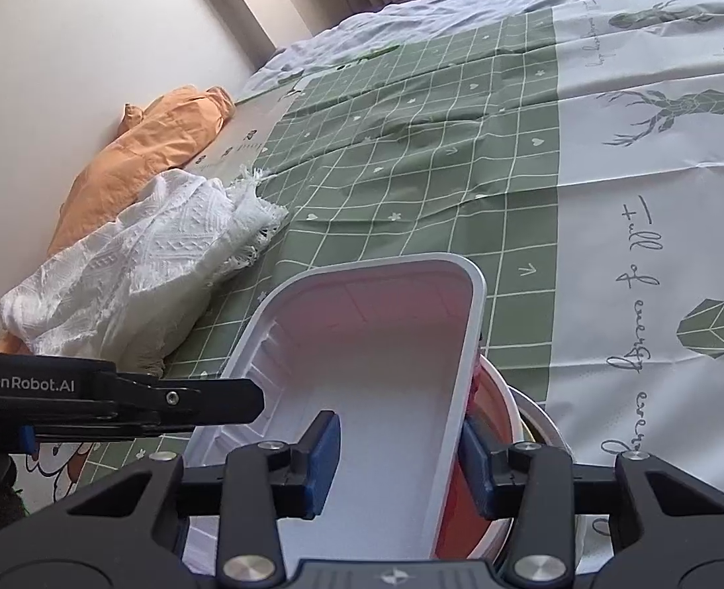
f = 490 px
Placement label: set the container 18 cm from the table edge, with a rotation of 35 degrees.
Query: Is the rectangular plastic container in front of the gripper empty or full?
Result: It is empty.
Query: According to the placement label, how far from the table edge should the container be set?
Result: The container should be set 18 cm from the table edge.
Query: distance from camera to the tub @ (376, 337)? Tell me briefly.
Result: Maybe 8.5 inches.
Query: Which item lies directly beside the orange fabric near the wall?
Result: A white textured cloth with a fringe lies beside the orange fabric.
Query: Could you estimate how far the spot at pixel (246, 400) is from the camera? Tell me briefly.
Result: Somewhere near 7.8 inches.
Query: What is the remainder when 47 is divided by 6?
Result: The remainder is 5.
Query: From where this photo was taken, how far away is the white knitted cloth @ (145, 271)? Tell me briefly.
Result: Maybe 21.6 inches.
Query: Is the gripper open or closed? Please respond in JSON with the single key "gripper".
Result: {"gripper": "open"}
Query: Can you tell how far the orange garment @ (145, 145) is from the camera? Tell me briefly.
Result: 41.1 inches from the camera.
